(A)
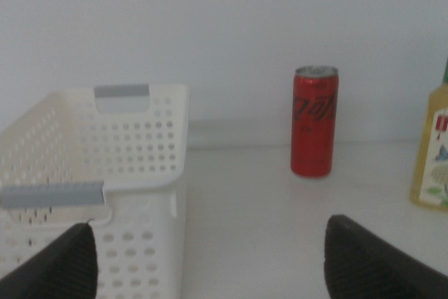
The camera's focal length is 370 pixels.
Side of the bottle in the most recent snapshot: right.
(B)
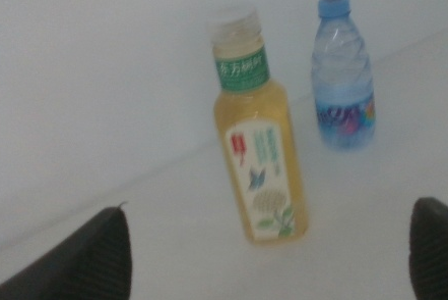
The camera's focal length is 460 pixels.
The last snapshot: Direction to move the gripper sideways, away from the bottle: left.
